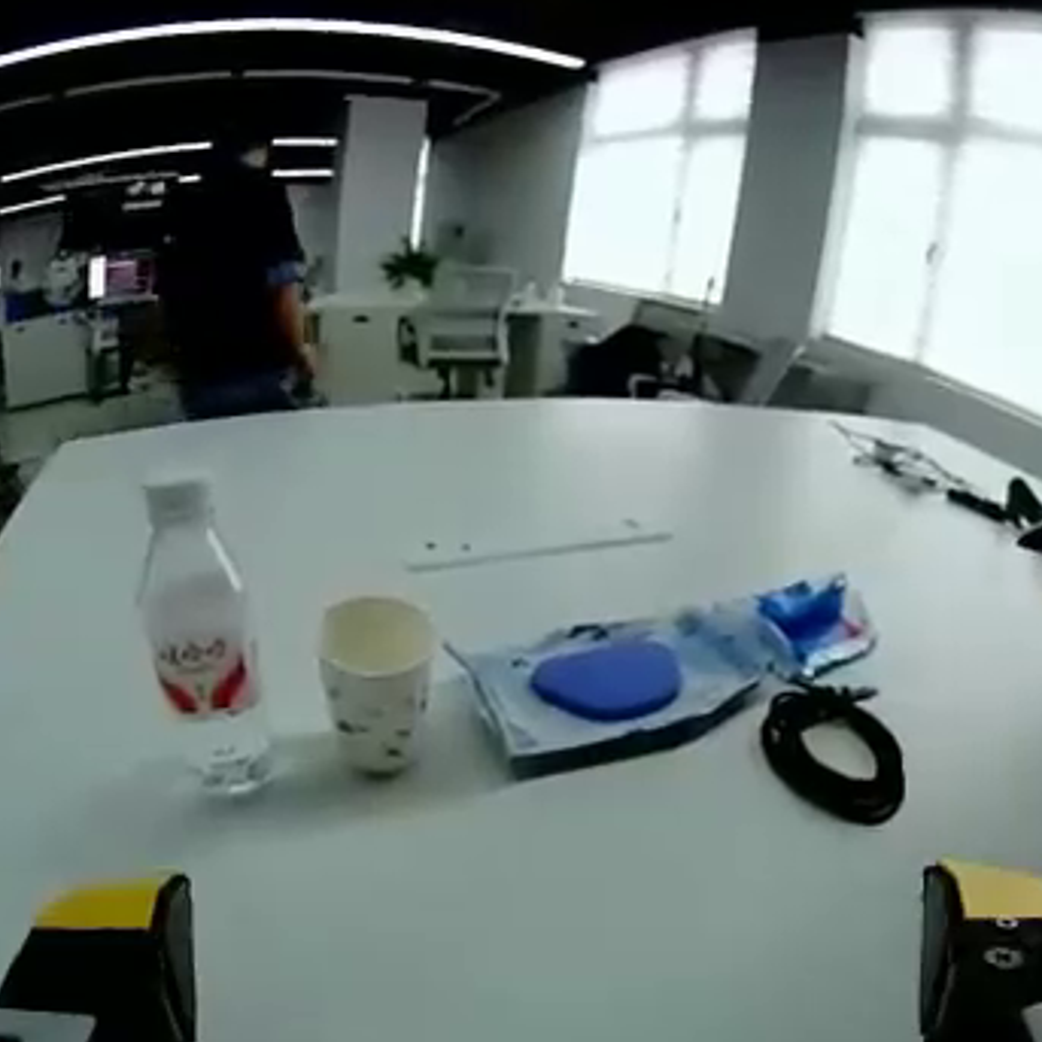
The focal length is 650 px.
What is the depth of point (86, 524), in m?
0.583
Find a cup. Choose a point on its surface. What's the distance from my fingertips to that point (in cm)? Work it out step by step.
Where the fingertips would meet: pixel (524, 855), depth ≈ 12.4 cm
Cup: pixel (375, 639), depth ≈ 36.0 cm
Forward = object depth − fingertip depth = 36.0 − 12.4 = 23.6 cm
Right of the fingertips ≈ -9.0 cm
Down from the fingertips ≈ -3.2 cm
Distance = √(forward² + right² + down²) = √(23.6² + (-9.0)² + (-3.2)²) = 25.5 cm
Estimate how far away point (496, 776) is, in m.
0.360
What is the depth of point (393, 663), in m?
0.365
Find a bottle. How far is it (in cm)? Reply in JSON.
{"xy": [192, 603], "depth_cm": 25.6}
